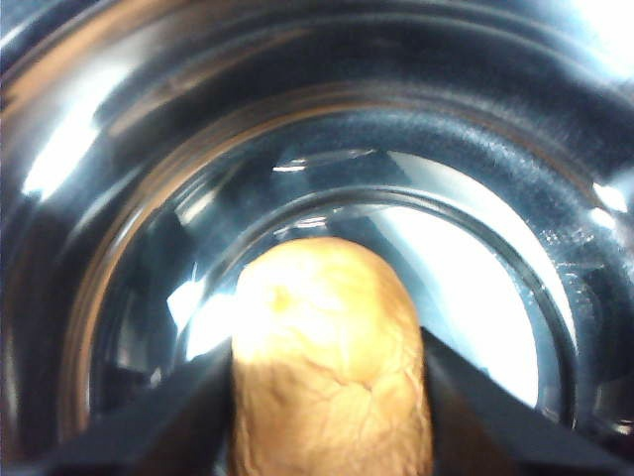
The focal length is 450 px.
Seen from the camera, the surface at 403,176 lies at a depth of 15.2 centimeters.
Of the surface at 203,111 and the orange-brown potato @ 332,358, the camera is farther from the surface at 203,111.
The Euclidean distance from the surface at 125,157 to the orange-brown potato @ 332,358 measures 7.8 centimeters.
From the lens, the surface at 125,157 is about 12.1 centimeters away.
